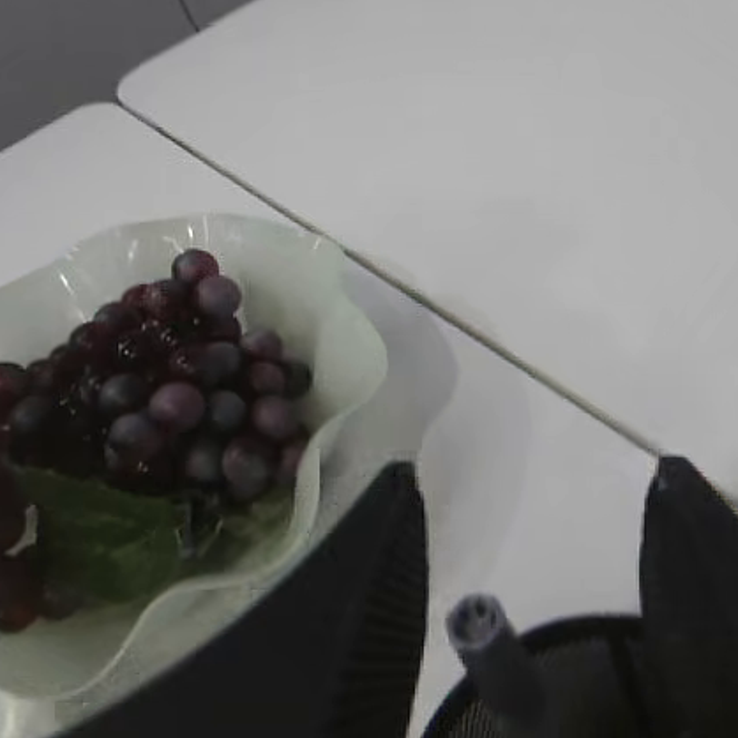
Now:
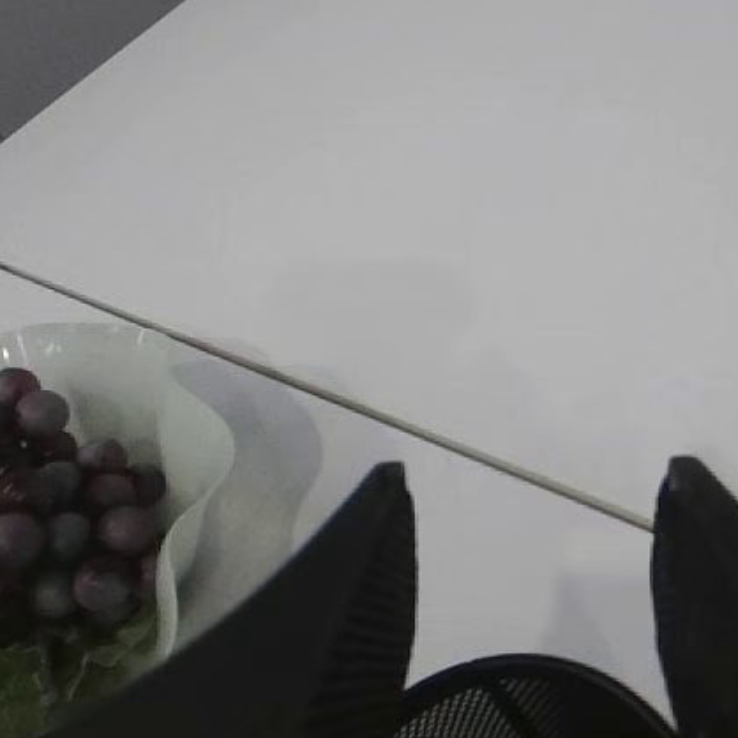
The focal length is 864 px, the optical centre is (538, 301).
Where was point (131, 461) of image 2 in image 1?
[285, 355]
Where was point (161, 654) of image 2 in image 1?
[293, 537]
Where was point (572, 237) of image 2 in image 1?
[734, 223]
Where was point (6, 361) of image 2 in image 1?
[190, 240]
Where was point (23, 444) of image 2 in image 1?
[195, 320]
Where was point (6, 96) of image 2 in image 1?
out of view
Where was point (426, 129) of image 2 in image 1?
[603, 88]
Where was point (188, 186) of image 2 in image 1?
[367, 104]
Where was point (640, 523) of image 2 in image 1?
out of view
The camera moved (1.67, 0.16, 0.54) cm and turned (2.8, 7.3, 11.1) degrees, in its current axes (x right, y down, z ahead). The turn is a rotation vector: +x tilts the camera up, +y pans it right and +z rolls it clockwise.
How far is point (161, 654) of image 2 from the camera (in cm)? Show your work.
In image 1: (293, 537)
Lens distortion: small
With the camera's turn undone = (293, 537) rotated by (-2.8, -7.3, -11.1) degrees = (223, 651)
Disparity in x = 223 − 161 = 62 px
Pixels from centre = 223 − 538 = -315 px
Depth = (focal length × move right − pixels from centre × move ahead) ÷ disparity = (864 × 1.67 − (-315) × 0.54) ÷ 62 = (1442.88 − (-170.1)) ÷ 62 = 1612.98 ÷ 62 = 26.0 cm
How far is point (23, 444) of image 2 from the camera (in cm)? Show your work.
In image 1: (195, 320)
Lens distortion: small
With the camera's turn undone = (195, 320) rotated by (-2.8, -7.3, -11.1) degrees = (74, 446)
Disparity in x = 74 − 23 = 51 px
Pixels from centre = 74 − 538 = -464 px
Depth = (focal length × move right − pixels from centre × move ahead) ÷ disparity = (864 × 1.67 − (-464) × 0.54) ÷ 51 = (1442.88 − (-250.56)) ÷ 51 = 1693.44 ÷ 51 = 33.2 cm
